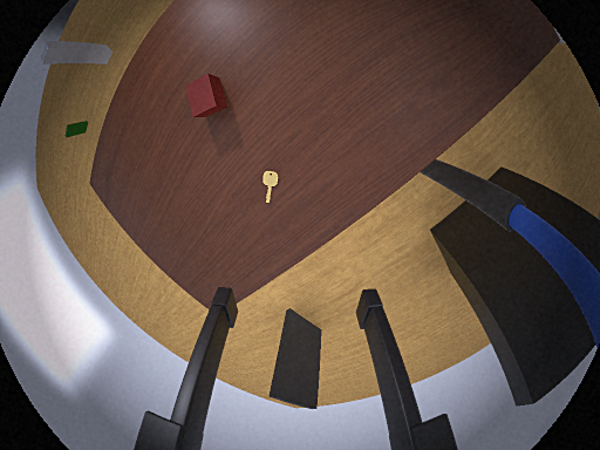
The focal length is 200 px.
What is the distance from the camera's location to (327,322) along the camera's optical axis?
1.778 m

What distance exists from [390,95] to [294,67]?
159 mm

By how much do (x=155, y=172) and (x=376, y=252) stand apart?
136.5 cm

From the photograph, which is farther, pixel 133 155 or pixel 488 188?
pixel 488 188

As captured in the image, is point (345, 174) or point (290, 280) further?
point (290, 280)

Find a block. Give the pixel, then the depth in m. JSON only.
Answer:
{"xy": [205, 96], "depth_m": 0.244}

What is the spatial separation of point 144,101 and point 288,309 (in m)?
1.778

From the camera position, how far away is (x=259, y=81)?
10.36 inches

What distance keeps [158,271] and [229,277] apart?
190.9 centimetres

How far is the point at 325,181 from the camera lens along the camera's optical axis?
33.2 centimetres

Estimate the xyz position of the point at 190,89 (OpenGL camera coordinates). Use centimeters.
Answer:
(-17.7, 21.8, -23.8)

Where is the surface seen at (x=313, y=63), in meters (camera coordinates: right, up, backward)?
(0.021, 0.253, -0.243)

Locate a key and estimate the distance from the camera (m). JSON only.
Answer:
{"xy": [270, 182], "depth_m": 0.339}

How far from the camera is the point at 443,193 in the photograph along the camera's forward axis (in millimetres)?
1099

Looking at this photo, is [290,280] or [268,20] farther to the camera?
[290,280]

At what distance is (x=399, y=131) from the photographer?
278mm

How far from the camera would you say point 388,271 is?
4.673ft

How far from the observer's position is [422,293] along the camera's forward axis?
1.509m

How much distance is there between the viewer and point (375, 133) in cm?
28.5
